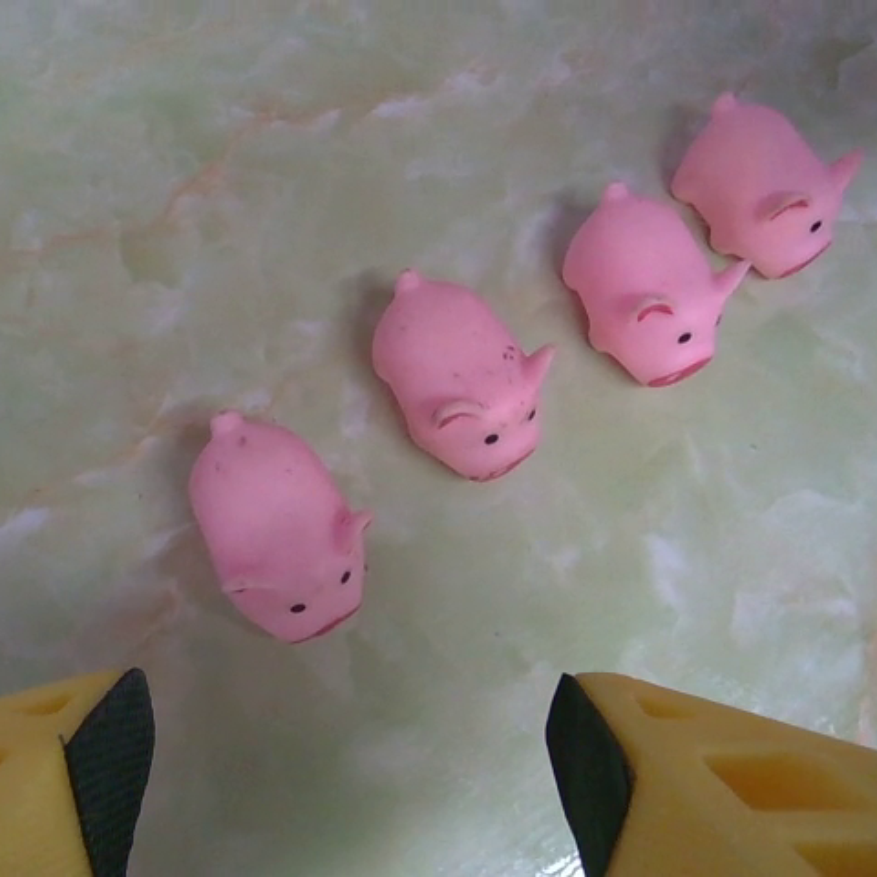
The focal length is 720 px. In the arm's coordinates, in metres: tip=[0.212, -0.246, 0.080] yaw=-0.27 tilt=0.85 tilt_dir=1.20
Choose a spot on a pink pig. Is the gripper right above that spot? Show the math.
Pink pig: at (282, 534)
Going straight down, the gripper lands at: (317, 671)
Gap right in the picture ≈ -0.009 m
Gap up in the picture ≈ 0.025 m
Picture right, in the arm's axes = (cos(yaw), sin(yaw)) = (cos(-0.27), sin(-0.27)) = (0.964, -0.267)
Picture up, in the arm's axes = (-sin(yaw), cos(yaw)) = (0.267, 0.964)
Move = gap right * picture right + gap up * picture up = -0.009 * (0.964, -0.267) + 0.025 * (0.267, 0.964) = (-0.002, 0.027) m
Goal = tip + move = (0.212, -0.246) + (-0.002, 0.027) = (0.210, -0.219) m
Distance to move = sqrt((-0.002)^2 + 0.027^2) = 0.027 m
Lined up (within 0.02 m)? 0.027 >= 0.02, so no
